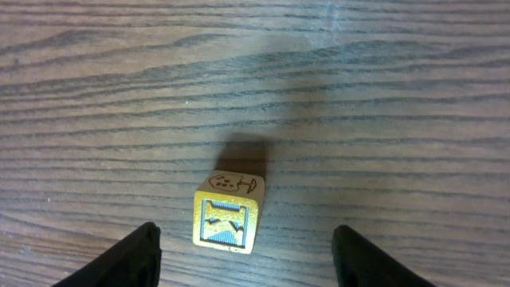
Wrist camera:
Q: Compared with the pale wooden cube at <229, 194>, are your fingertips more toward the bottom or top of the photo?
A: bottom
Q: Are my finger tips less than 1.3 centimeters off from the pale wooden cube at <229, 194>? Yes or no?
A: no
